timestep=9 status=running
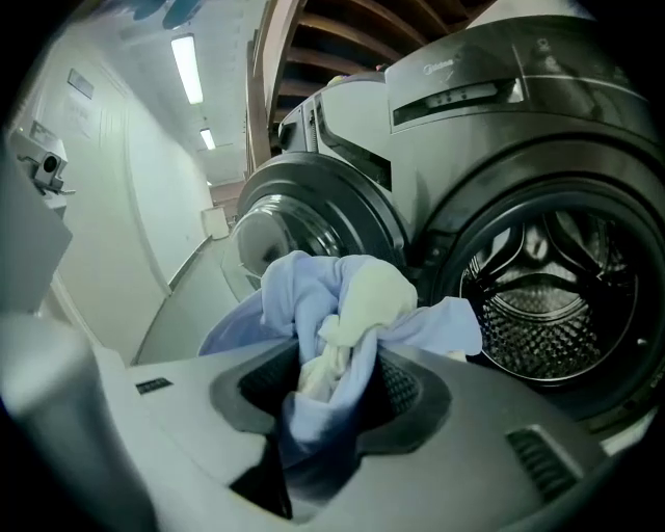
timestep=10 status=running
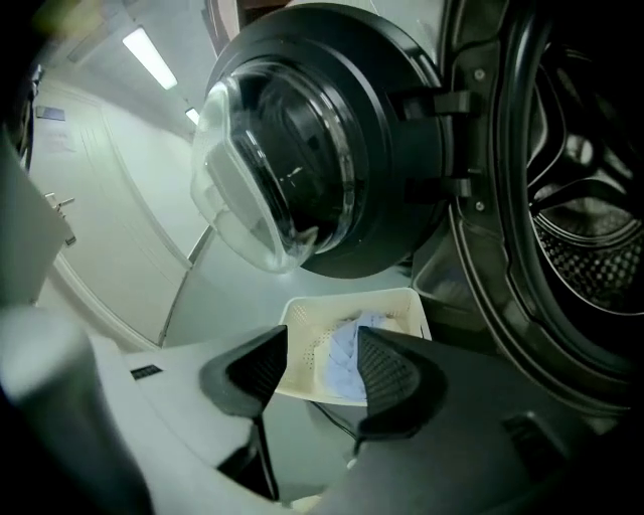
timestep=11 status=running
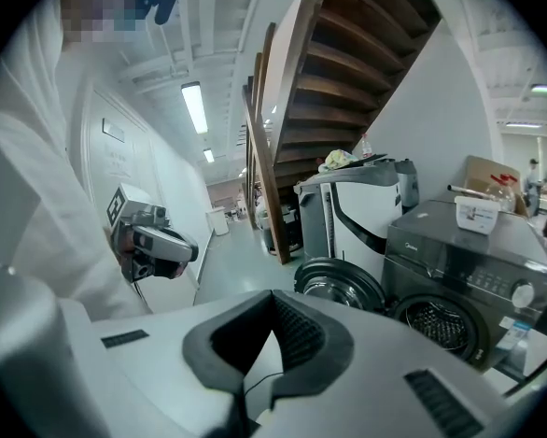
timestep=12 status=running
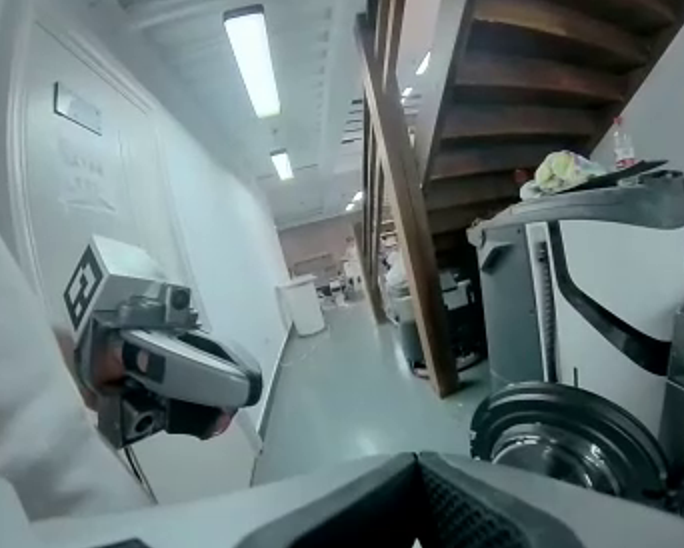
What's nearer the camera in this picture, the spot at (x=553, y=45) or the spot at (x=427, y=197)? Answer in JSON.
{"answer": "spot at (x=553, y=45)"}
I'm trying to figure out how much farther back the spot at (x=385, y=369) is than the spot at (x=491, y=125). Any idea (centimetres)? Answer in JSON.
{"answer_cm": 116.3}
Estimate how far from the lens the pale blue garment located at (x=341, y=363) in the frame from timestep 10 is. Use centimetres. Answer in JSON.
{"answer_cm": 35.0}
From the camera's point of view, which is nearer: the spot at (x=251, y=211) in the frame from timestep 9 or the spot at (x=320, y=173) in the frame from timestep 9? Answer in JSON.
{"answer": "spot at (x=320, y=173) in the frame from timestep 9"}
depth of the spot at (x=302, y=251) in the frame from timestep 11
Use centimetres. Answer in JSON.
{"answer_cm": 211.2}
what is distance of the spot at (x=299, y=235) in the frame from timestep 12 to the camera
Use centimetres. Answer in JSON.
{"answer_cm": 483.9}
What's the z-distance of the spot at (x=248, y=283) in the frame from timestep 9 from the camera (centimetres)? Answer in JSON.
{"answer_cm": 29.3}
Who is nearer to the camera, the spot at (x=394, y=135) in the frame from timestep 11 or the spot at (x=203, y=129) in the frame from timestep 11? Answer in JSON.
{"answer": "spot at (x=394, y=135) in the frame from timestep 11"}
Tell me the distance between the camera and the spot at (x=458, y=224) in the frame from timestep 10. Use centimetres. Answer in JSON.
{"answer_cm": 15.9}
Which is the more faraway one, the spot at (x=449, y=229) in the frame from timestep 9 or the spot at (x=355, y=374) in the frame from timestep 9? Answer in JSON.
{"answer": "spot at (x=449, y=229) in the frame from timestep 9"}
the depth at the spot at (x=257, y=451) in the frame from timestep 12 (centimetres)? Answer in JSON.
{"answer_cm": 176.2}
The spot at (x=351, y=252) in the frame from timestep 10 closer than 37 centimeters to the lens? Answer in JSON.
{"answer": true}
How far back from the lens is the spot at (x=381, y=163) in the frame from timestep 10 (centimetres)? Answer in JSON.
{"answer_cm": 12.8}
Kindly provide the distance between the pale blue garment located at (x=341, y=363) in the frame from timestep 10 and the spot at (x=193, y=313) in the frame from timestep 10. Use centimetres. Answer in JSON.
{"answer_cm": 105.1}
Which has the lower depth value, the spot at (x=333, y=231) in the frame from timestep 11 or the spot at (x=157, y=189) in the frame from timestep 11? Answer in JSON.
{"answer": "spot at (x=333, y=231) in the frame from timestep 11"}
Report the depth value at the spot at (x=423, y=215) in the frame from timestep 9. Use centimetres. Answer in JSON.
{"answer_cm": 20.9}
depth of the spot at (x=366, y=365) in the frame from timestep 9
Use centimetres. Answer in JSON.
{"answer_cm": 7.6}
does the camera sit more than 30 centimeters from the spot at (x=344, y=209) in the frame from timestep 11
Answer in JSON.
{"answer": true}
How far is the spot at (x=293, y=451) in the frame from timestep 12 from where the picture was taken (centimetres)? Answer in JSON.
{"answer_cm": 172.9}
